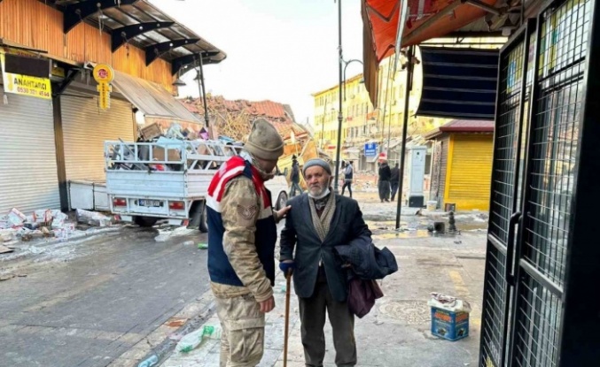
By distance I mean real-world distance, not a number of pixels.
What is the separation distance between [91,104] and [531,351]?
1340 cm

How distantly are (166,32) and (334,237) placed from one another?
42.7 feet

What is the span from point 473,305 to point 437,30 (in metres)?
3.21

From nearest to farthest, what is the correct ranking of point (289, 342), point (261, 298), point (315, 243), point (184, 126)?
1. point (261, 298)
2. point (315, 243)
3. point (289, 342)
4. point (184, 126)

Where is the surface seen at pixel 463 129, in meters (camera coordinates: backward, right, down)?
(-11.99, 5.13, -1.69)

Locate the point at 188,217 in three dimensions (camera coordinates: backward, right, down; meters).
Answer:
(-8.65, -2.52, 0.78)

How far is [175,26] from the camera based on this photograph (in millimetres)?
12773

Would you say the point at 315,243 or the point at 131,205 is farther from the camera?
the point at 131,205

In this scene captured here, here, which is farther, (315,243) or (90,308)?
(90,308)

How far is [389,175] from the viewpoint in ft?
55.4

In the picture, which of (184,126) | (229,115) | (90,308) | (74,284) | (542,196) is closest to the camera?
(542,196)

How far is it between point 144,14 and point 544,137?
12505 millimetres

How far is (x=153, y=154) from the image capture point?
29.8 ft

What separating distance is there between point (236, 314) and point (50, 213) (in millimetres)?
9485

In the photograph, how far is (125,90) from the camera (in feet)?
35.7

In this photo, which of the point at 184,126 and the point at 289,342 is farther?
the point at 184,126

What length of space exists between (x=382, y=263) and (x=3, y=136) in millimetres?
10392

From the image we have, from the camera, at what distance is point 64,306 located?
15.7 ft

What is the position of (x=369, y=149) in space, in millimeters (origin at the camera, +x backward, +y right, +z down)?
(-23906, 4315, -2102)

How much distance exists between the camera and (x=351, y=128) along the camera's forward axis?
5719 cm

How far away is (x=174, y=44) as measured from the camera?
14406 millimetres

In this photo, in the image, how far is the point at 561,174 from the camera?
5.67ft

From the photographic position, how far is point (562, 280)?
1.58 metres
